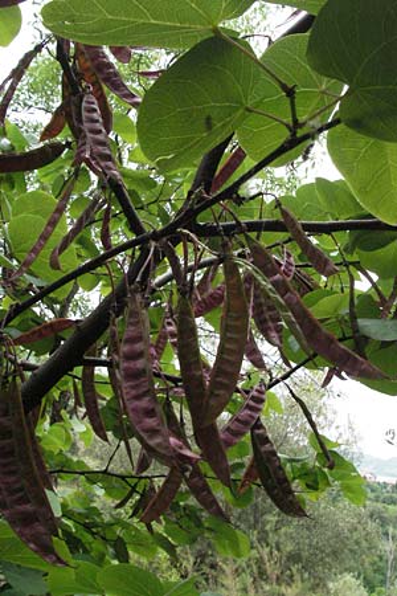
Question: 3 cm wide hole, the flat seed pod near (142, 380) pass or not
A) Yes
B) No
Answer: A

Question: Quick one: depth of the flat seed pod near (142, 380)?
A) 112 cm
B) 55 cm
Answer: B

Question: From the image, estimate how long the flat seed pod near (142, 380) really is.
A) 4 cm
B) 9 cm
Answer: B

